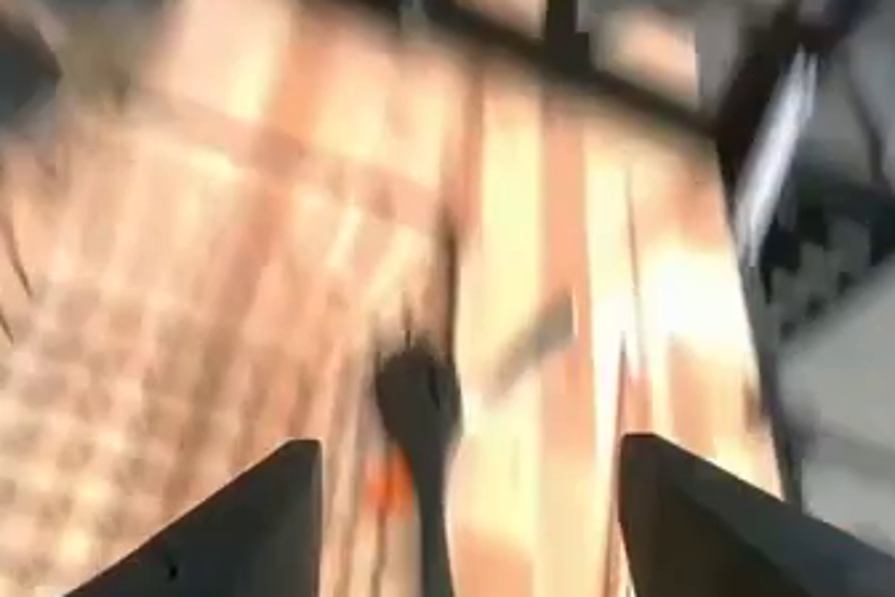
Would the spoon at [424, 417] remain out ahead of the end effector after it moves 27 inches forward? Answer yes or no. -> no
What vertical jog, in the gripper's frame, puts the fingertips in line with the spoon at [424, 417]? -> 6.4 inches down
